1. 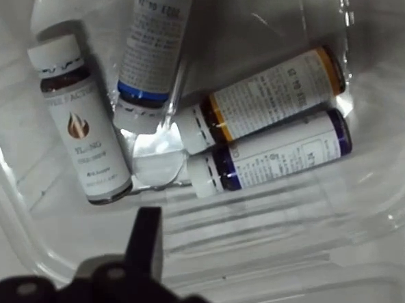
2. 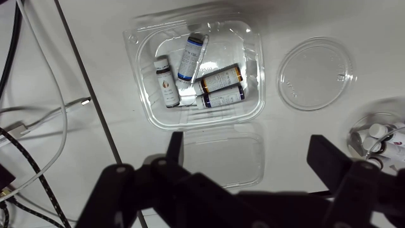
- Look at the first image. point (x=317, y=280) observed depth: 28.6 cm
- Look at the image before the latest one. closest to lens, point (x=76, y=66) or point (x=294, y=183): Point (x=76, y=66)
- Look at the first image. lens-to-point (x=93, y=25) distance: 23.3 cm
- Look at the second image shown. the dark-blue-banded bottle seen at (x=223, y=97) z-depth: 37.0 cm
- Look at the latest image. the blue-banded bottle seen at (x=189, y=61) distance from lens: 35.3 cm
